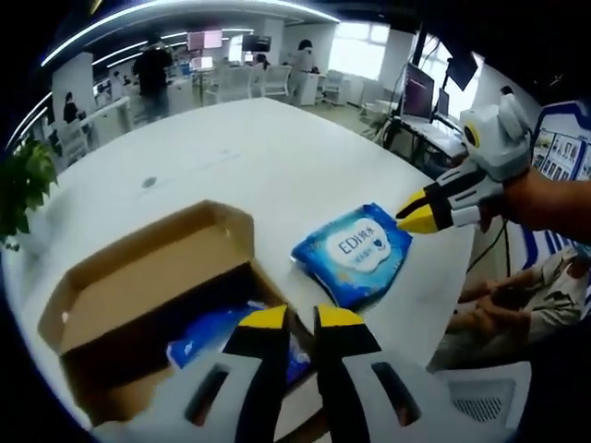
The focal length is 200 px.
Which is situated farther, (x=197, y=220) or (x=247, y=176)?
(x=247, y=176)

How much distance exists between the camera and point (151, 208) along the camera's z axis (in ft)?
0.972

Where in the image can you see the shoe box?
(138,305)

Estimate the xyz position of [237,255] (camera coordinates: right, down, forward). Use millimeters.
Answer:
(-62, 34, 176)

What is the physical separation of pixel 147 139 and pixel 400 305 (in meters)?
0.870

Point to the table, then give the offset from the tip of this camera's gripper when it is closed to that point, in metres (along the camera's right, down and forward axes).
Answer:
(240, 148), offset (-0.164, -0.243, 0.357)

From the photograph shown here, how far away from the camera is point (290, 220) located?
32.3cm

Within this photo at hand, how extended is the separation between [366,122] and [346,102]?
8.441ft

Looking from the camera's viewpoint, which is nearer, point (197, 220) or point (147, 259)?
point (147, 259)

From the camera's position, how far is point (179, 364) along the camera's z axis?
0.113m

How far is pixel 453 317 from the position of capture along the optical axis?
2.040 feet

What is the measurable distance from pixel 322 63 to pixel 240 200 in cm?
486.7

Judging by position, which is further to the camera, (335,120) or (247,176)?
(335,120)

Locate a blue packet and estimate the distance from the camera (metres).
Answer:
(217, 337), 0.141 metres

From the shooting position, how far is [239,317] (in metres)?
0.158

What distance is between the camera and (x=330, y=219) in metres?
0.337

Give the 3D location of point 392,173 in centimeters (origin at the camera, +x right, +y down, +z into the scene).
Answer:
(25.4, -12.9, 49.7)

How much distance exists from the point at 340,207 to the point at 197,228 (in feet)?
0.832

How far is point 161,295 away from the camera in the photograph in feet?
0.414

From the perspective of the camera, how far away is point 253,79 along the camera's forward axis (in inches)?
88.17
